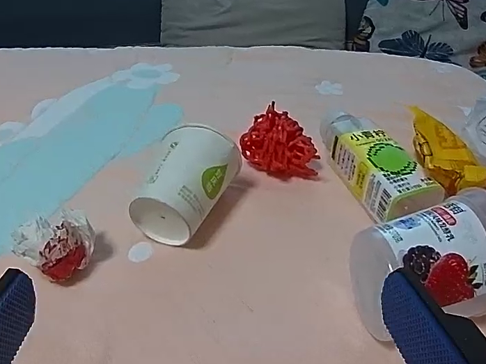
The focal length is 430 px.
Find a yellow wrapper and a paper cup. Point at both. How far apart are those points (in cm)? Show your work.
Yellow wrapper: at (447, 160), depth ≈ 30.2 cm
Paper cup: at (199, 160), depth ≈ 33.0 cm
Gap across the image ≈ 19.7 cm
Depth gap = 33.0 − 30.2 = 2.8 cm
Distance = √(gap across the image² + depth gap²) = √(19.7² + 2.8²) = 19.9 cm
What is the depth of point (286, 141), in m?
0.374
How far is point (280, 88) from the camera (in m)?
0.560
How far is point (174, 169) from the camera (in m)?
0.323
